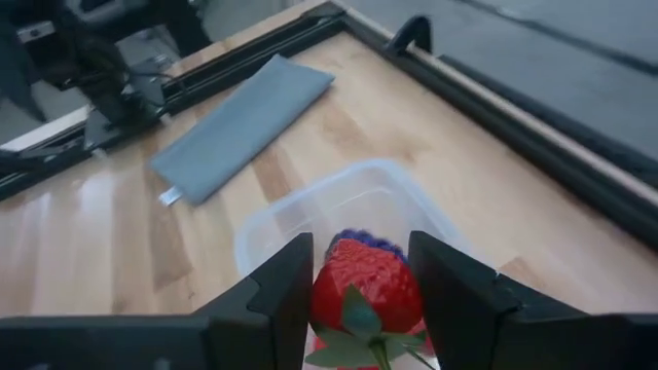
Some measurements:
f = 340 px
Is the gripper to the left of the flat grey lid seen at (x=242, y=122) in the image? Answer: No.
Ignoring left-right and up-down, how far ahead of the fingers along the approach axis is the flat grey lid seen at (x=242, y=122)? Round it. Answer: About 13 in.
